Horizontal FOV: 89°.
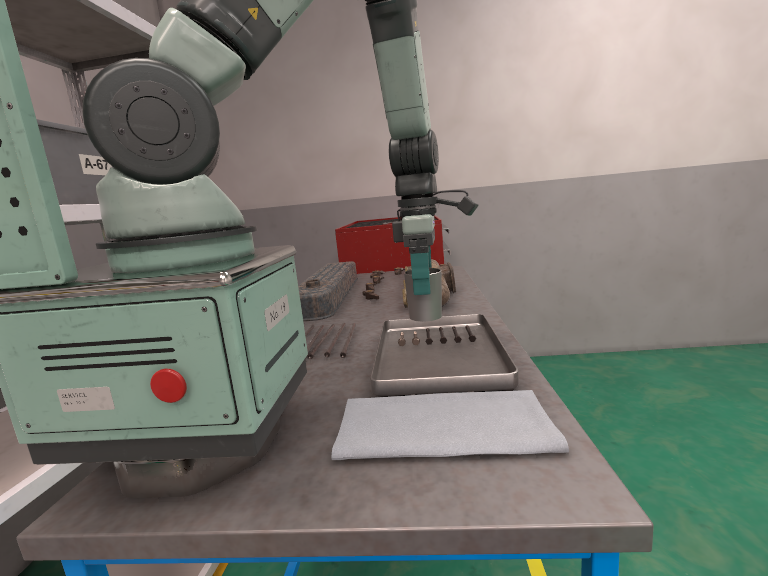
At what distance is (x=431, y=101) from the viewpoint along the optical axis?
2.236m

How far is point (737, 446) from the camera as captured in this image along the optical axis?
153.2cm

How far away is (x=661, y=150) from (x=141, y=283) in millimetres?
2694

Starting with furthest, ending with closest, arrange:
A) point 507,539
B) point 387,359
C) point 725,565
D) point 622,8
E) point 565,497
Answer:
1. point 622,8
2. point 725,565
3. point 387,359
4. point 565,497
5. point 507,539

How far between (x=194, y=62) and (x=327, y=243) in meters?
2.078

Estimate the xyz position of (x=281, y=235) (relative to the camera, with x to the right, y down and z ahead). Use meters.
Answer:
(-0.649, -0.333, 2.467)

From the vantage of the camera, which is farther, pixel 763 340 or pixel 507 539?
pixel 763 340

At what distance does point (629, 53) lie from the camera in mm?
2112

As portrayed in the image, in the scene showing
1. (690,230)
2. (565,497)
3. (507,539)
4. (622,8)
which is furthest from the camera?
(690,230)

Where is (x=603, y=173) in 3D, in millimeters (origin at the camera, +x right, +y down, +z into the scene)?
(1271, -663, 2255)

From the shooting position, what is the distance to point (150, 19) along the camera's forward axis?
2.154 m

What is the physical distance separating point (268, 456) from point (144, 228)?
0.956 feet

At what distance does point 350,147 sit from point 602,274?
1.711 m

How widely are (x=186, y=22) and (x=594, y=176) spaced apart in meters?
2.383

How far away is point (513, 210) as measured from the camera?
7.653ft

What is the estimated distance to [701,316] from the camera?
7.848 feet

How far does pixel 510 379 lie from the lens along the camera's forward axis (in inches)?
22.15

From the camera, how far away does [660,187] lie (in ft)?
7.370

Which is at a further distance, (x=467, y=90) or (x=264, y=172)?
(x=264, y=172)

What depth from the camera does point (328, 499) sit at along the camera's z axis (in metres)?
0.391

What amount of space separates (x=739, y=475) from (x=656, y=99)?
1.888 meters

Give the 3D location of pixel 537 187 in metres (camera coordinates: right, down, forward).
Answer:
(0.904, -0.592, 2.294)

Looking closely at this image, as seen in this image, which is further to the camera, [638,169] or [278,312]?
[638,169]
